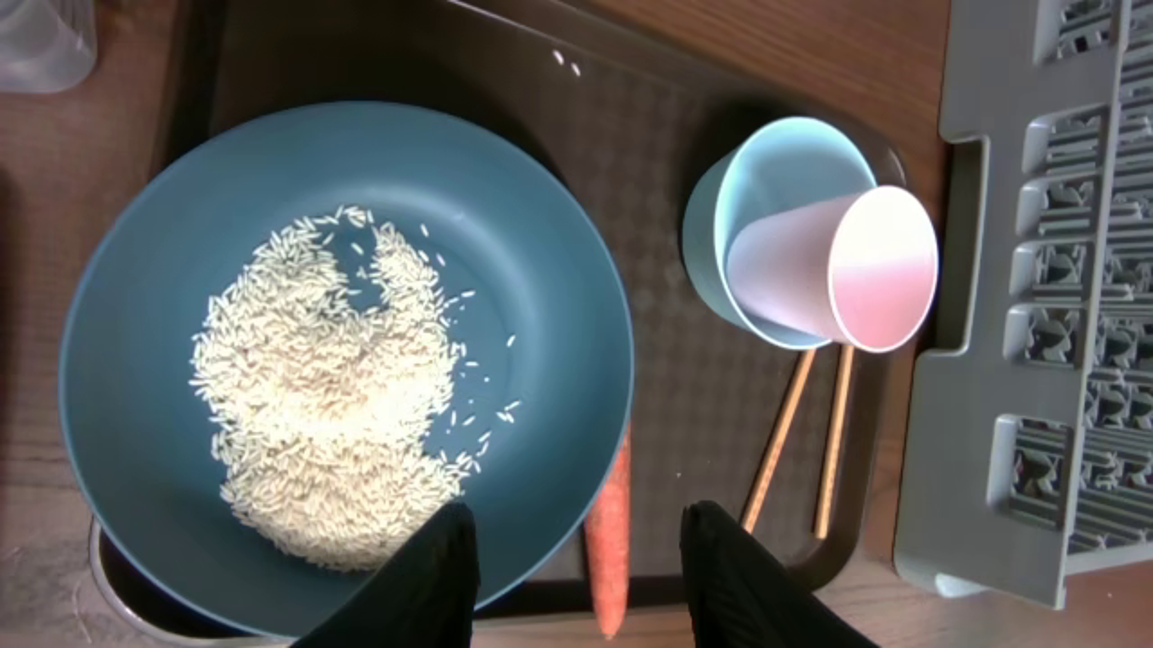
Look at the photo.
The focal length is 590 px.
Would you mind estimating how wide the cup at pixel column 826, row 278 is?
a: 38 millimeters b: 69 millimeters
b
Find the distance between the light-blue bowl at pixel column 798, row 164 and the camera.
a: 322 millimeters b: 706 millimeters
a
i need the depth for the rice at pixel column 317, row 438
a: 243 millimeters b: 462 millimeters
a
